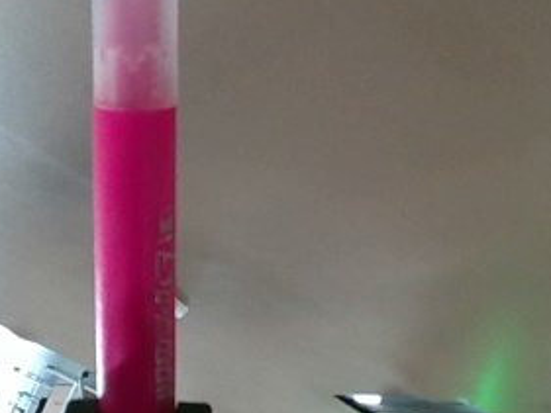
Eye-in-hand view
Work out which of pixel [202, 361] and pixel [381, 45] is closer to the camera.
pixel [381, 45]
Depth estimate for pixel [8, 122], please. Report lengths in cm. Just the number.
54
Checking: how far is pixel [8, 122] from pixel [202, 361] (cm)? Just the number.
53
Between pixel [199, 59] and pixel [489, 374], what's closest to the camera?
pixel [199, 59]
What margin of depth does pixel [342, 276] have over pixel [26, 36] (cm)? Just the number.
17
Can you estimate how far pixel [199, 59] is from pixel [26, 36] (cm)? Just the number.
11
